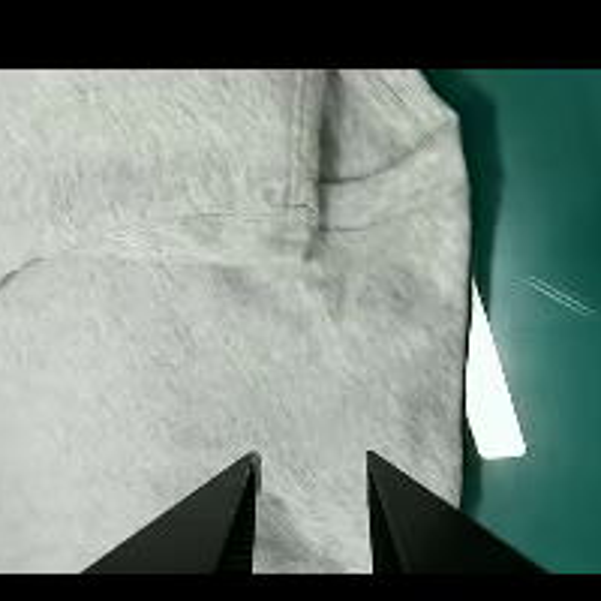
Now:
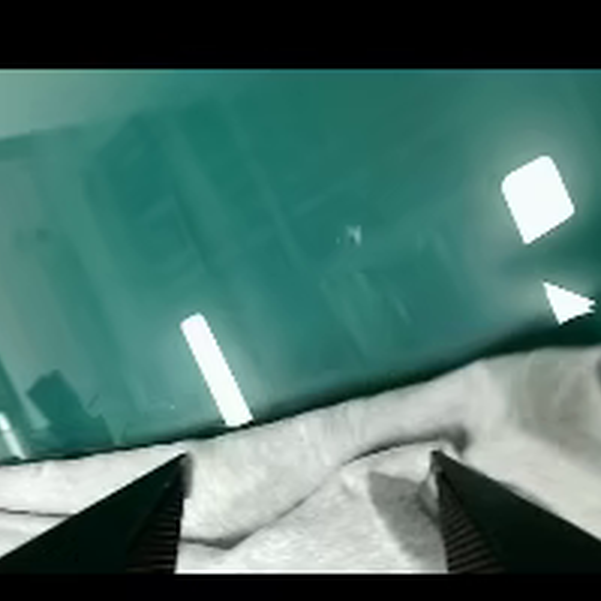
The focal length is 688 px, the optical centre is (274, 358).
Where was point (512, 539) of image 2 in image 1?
on the gripper
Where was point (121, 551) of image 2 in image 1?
on the gripper
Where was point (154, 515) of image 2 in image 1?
on the gripper
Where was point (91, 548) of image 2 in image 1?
on the gripper
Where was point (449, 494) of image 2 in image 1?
on the gripper
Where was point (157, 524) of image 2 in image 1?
on the gripper
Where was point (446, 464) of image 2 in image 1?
on the gripper
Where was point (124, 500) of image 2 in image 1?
on the gripper
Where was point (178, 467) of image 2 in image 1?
on the gripper
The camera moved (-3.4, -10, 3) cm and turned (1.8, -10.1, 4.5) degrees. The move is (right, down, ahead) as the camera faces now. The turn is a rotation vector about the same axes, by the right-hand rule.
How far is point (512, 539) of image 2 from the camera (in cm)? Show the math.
In image 1: it moves with the camera, so can't triangulate
Depth by eye ≈ 11.8 cm
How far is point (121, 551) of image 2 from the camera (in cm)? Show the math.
In image 1: it moves with the camera, so can't triangulate
Depth by eye ≈ 12.2 cm
